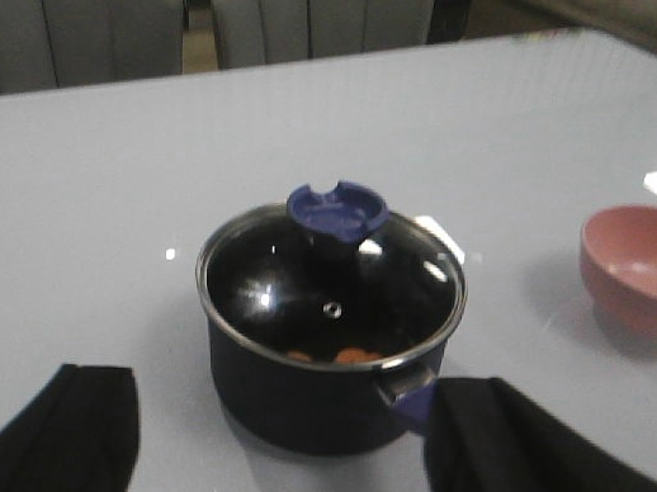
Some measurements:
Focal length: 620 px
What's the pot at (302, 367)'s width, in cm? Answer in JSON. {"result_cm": 15.7}
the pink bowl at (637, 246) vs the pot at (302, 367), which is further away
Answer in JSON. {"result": "pink bowl"}
